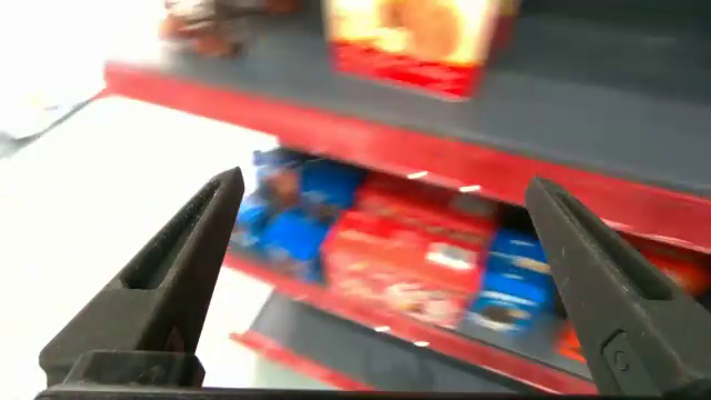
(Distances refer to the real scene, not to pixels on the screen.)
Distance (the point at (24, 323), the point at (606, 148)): 150.7 centimeters
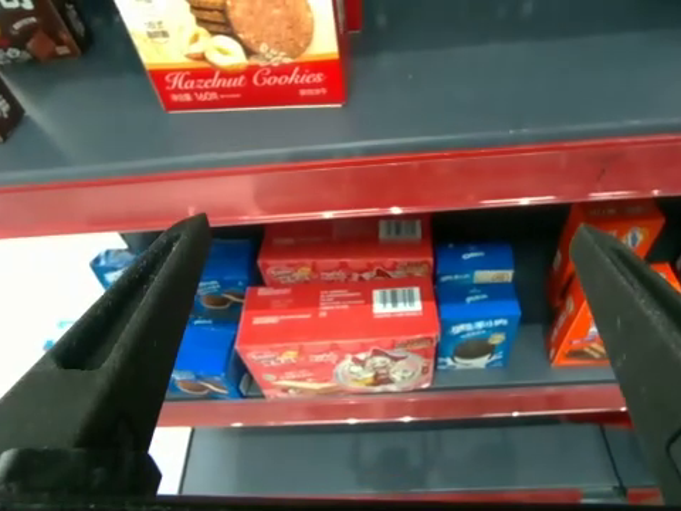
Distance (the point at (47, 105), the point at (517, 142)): 38.3 centimeters
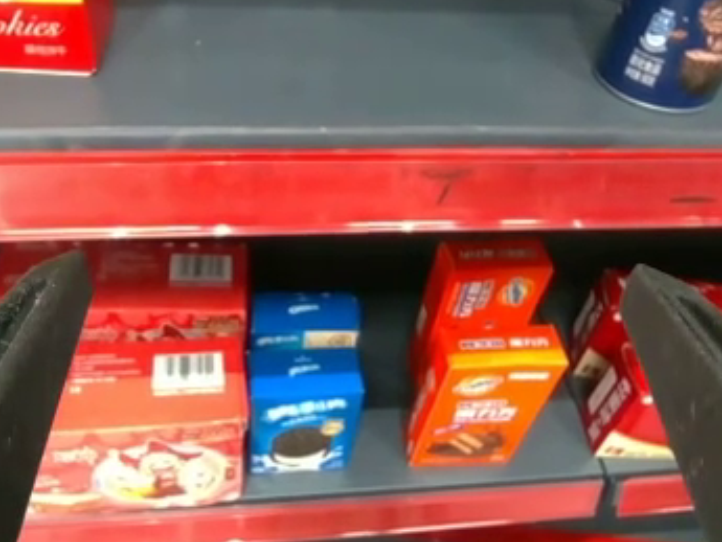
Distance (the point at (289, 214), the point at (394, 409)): 42.0 centimeters
